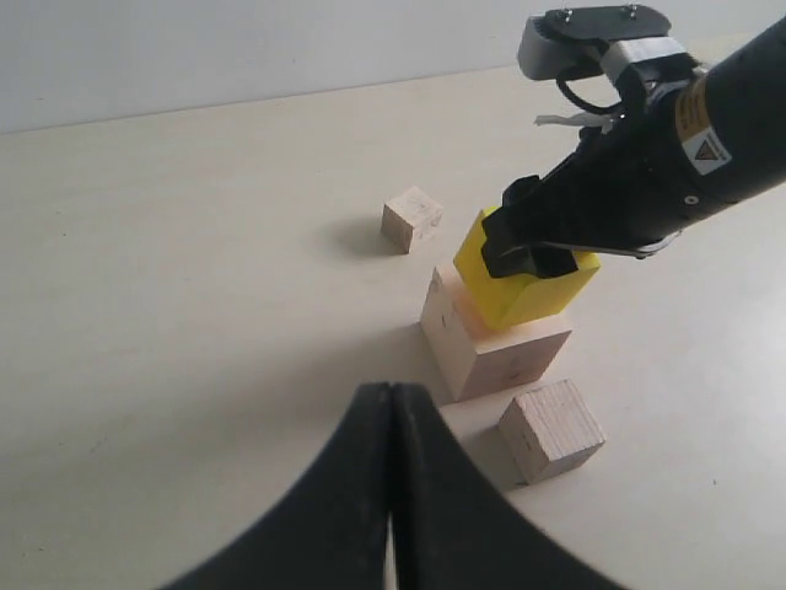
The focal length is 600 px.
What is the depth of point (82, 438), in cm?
43.2
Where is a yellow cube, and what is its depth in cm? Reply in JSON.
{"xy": [513, 300], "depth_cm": 38.4}
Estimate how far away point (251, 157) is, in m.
0.627
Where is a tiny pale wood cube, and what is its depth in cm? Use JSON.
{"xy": [549, 430], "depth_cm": 41.2}
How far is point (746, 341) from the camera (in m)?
0.551
